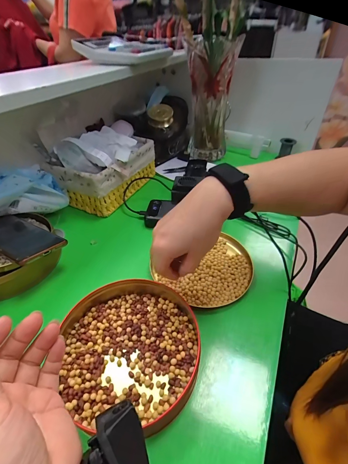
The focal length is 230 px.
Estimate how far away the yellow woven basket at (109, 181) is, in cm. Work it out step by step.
Edges: (44, 170), (151, 140)
Physical size ≈ 26.7 cm
Size in the image = √((151 − 44)² + (170 − 140)²) = 111 px
Depth = focal length × physical size / size in the image = 230 × 26.7 / 111 = 55.3 cm
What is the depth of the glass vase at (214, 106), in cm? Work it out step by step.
Edges: (201, 39), (205, 160)
Physical size ≈ 32.6 cm
Size in the image = √((205 − 201)² + (160 − 39)²) = 121 px
Depth = focal length × physical size / size in the image = 230 × 32.6 / 121 = 62.0 cm
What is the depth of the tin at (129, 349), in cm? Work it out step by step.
Edges: (145, 279), (146, 437)
Physical size ≈ 19.6 cm
Size in the image = √((146 − 145)² + (437 − 279)²) = 158 px
Depth = focal length × physical size / size in the image = 230 × 19.6 / 158 = 28.5 cm
